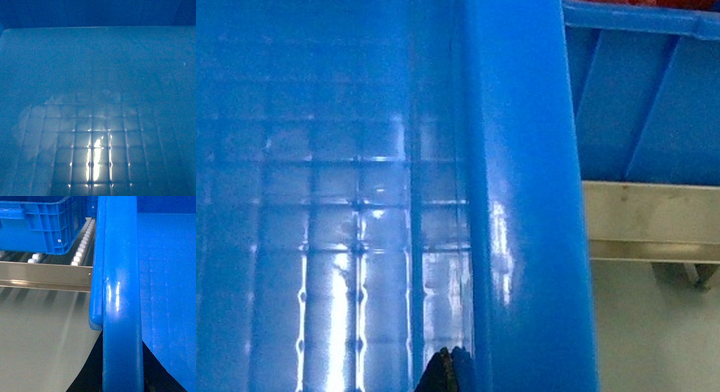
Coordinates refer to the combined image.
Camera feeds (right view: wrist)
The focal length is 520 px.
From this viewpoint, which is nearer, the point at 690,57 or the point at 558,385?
the point at 558,385

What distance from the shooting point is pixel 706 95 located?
47.7 cm

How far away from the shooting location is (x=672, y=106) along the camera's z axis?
482 millimetres

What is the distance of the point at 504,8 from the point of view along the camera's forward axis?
84mm

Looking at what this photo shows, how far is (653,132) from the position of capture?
497mm

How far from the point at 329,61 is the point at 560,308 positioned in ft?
0.738

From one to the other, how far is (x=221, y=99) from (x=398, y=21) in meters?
0.098

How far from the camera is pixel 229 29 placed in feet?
0.883

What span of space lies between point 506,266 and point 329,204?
0.588ft

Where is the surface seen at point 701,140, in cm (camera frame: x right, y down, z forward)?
(23.1, -5.1, 50.8)

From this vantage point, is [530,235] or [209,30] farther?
[209,30]

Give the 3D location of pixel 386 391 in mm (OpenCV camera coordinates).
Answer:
(-29, 79, 204)

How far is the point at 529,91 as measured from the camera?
79mm

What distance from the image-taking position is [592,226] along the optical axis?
538 mm

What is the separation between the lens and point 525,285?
0.228ft

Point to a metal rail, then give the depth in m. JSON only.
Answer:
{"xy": [713, 223], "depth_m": 0.551}

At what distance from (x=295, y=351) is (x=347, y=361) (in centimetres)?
2.2
